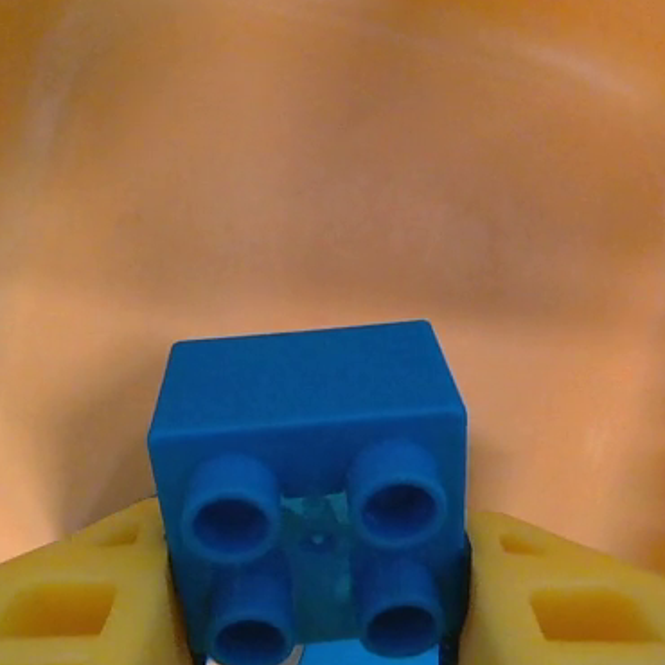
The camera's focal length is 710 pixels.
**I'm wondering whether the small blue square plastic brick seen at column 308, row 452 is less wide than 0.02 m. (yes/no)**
no

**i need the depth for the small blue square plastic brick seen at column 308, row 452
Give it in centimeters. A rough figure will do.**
7

